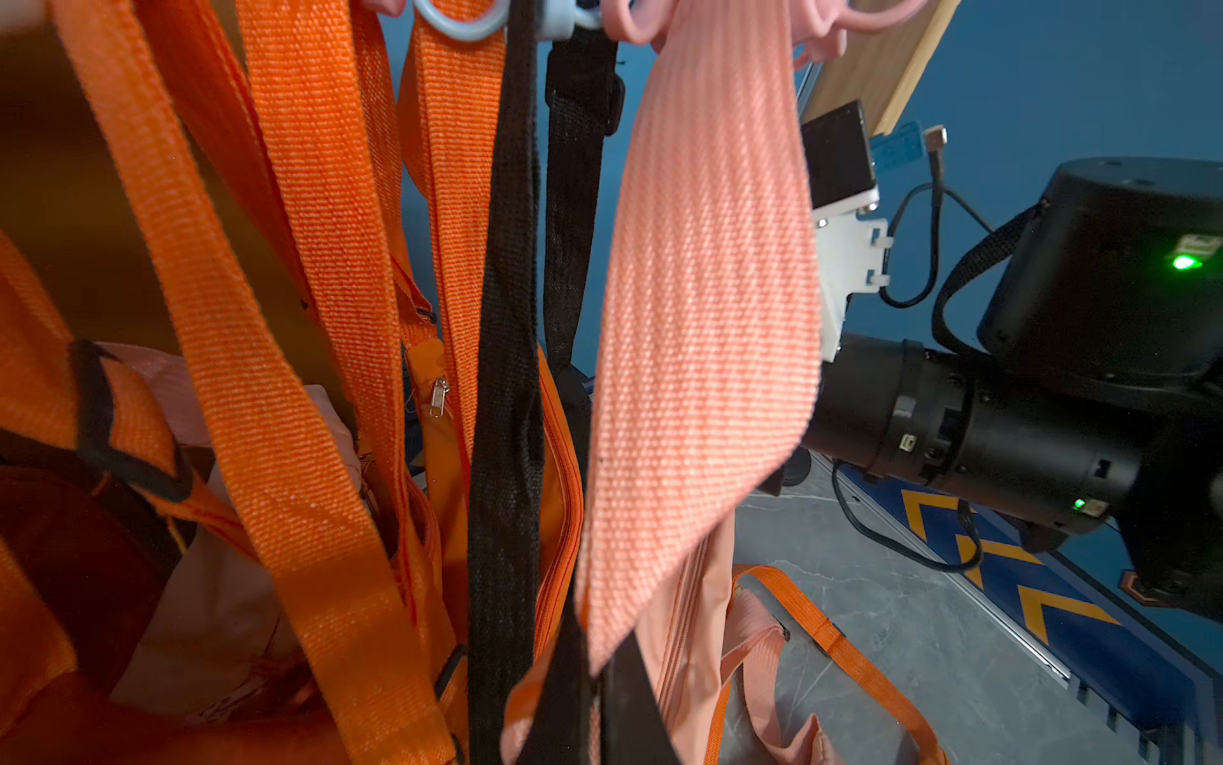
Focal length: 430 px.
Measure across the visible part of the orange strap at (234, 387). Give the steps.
Physical span ≈ 2.0 cm
Edges: (201, 403), (287, 363)
Apparent span = sqrt((287 - 201)^2 + (403 - 363)^2) = 95 px
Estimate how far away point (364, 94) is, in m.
0.119
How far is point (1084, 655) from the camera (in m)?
0.550
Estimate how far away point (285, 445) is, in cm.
10.0
